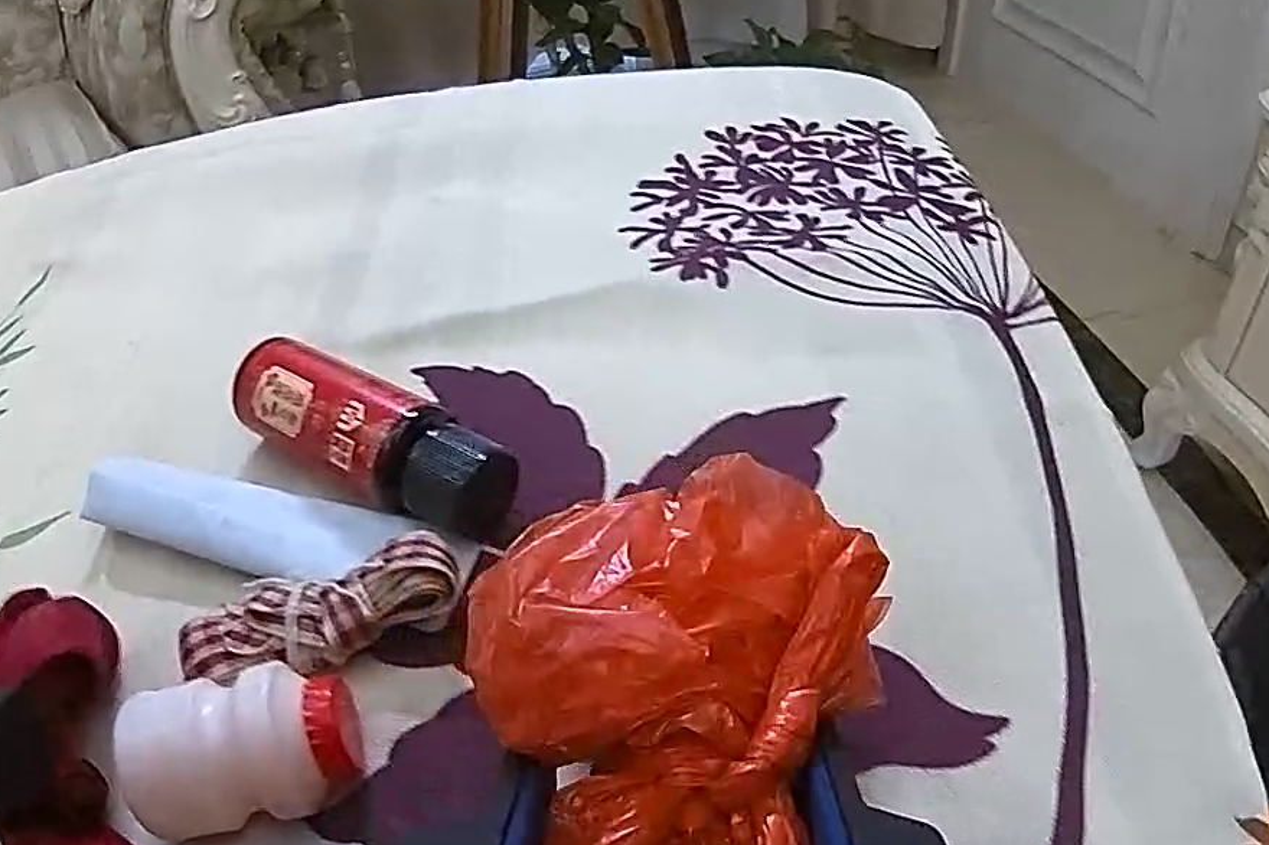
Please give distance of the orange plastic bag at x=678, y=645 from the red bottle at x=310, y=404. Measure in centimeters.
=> The distance is about 11.0 cm.
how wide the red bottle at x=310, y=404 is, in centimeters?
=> 2.3 cm wide.
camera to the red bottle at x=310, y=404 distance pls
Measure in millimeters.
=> The camera is 171 mm from the red bottle at x=310, y=404.
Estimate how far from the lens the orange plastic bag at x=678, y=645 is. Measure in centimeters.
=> It's about 10.2 cm away.
